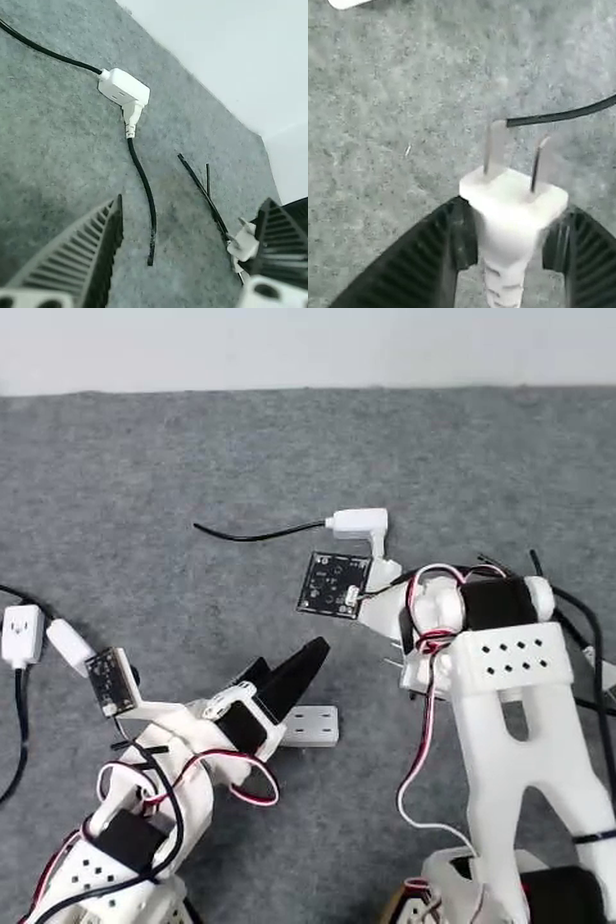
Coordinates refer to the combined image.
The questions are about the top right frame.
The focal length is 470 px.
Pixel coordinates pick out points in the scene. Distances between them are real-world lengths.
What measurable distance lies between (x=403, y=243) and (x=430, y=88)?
108mm

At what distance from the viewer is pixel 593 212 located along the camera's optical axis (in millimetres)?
232

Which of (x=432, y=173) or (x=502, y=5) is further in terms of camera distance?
(x=432, y=173)

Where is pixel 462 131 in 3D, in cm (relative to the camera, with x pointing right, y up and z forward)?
(0.0, 1.0, 21.1)

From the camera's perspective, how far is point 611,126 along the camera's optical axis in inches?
8.45

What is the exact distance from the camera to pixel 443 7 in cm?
19.1

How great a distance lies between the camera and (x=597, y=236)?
0.11 meters

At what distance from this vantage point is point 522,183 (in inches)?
4.58

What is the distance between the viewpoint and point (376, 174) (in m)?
0.21

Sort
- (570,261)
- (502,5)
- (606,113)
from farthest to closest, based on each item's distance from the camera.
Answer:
(606,113), (502,5), (570,261)

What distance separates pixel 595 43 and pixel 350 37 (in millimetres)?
101

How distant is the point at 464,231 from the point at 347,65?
0.363 feet

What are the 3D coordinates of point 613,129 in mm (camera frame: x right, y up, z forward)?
(71, 12, 215)

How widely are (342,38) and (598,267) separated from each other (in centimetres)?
14.0

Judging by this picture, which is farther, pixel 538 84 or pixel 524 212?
pixel 538 84

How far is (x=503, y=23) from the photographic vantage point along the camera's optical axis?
0.636 ft

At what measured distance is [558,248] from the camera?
11.1 centimetres
